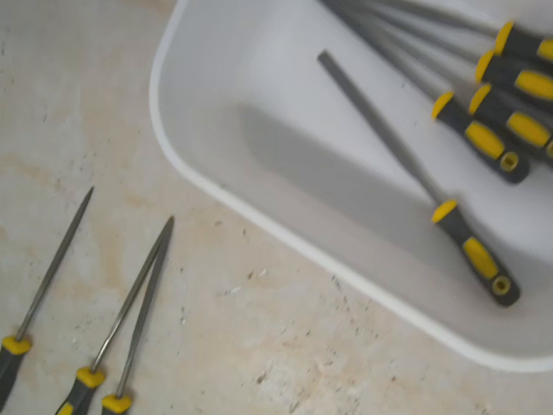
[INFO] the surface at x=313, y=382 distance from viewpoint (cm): 26
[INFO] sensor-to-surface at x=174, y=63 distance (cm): 23
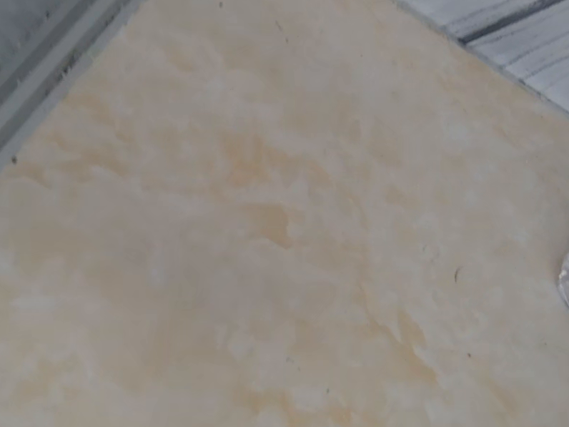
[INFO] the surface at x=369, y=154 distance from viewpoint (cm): 37
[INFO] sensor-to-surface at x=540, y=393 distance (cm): 33
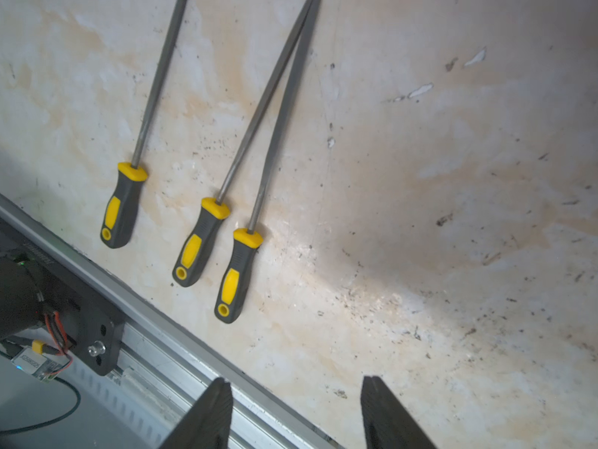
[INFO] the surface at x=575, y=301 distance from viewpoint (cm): 11
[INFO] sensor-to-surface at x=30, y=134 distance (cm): 21
